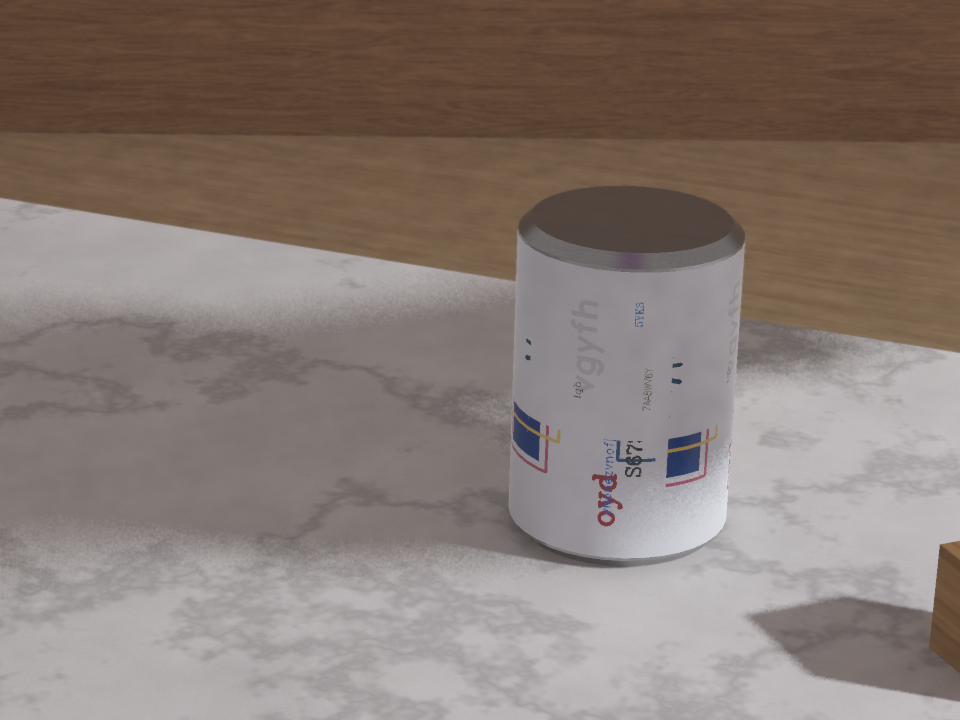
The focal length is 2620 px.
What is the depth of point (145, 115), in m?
4.22
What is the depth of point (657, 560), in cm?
86.4
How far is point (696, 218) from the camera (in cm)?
85.6
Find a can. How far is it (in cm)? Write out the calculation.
Pixel: (624, 373)
Opposite edges: (620, 565), (632, 186)
Apparent size = sqrt((632 - 620)^2 + (565 - 186)^2) = 379 px
Actual size: about 12.7 cm
Distance = focal length * actual size / apparent size = 2620 * 12.7 / 379 = 87.8 cm
